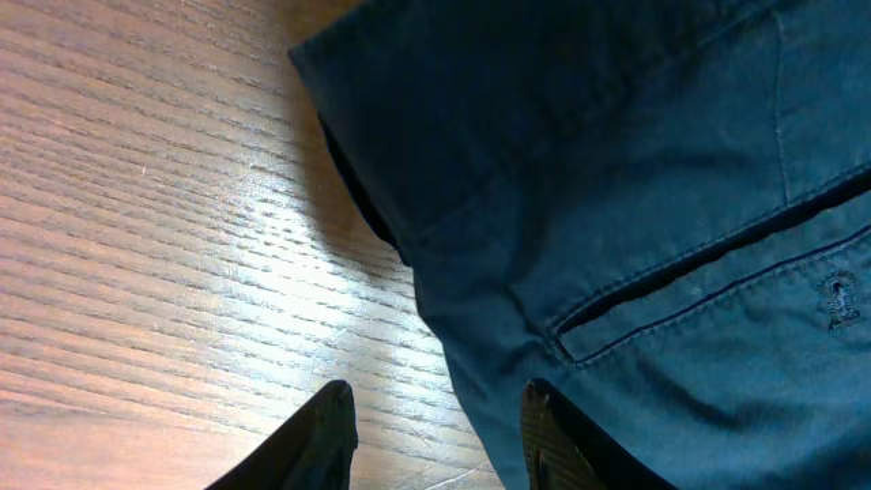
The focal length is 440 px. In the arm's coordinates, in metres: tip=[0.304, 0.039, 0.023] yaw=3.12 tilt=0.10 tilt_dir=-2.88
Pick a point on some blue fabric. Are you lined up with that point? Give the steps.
Blue fabric: at (606, 150)
Going straight down, the gripper lands at: (425, 323)
Error right in the image ≈ 0.042 m
Error up in the image ≈ 0.048 m
Image right, in the arm's axes = (cos(yaw), sin(yaw)) = (cos(3.12), sin(3.12)) = (-1.000, 0.022)
Image up, in the arm's axes = (-sin(yaw), cos(yaw)) = (-0.022, -1.000)
Move = error right × image right + error up × image up = 0.042 × (-1.000, 0.022) + 0.048 × (-0.022, -1.000) = (-0.043, -0.047) m
New position = tip + move = (0.304, 0.039) + (-0.043, -0.047) = (0.261, -0.008) m
Distance to move = √((-0.043)² + (-0.047)²) = 0.064 m
Lined up (within 0.02 m)? 0.064 ≥ 0.02, so no
